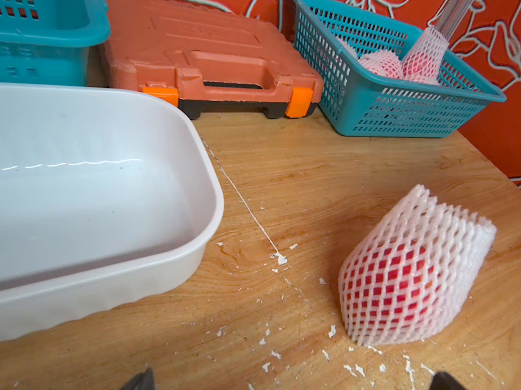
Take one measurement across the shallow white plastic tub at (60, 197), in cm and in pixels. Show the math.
Real size ~ 16.1 cm
Edge pixels: (58, 87), (58, 323)
Apparent size = 323 - 87 = 236 px
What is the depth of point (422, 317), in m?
0.194
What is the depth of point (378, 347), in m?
0.240
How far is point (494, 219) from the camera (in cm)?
43.4
